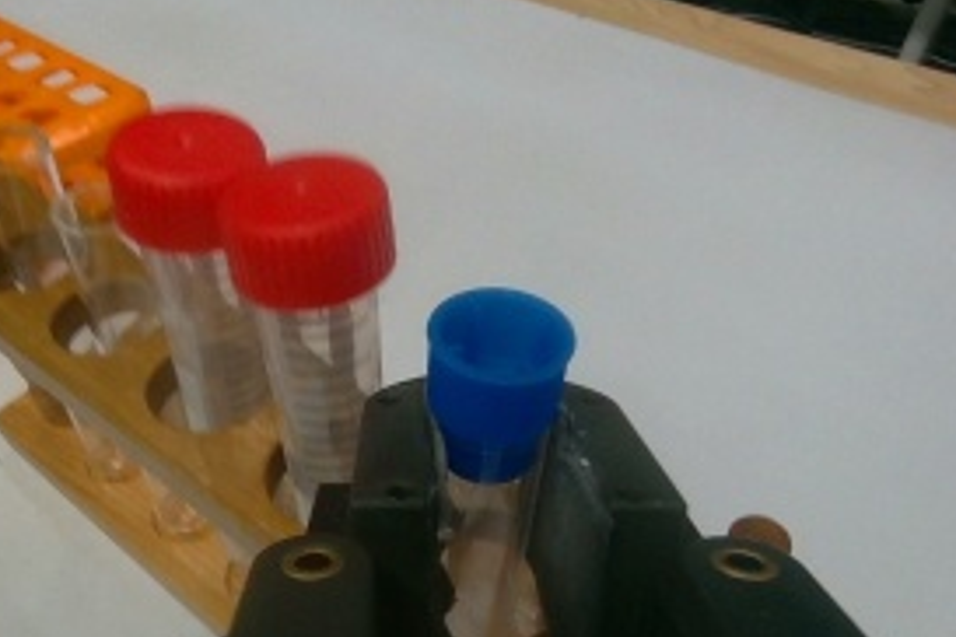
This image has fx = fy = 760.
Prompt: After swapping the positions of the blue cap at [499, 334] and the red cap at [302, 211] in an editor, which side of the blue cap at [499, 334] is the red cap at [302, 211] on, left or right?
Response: right

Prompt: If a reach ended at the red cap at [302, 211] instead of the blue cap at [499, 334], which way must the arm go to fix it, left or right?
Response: right

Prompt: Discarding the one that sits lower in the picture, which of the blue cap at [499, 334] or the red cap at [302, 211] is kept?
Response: the red cap

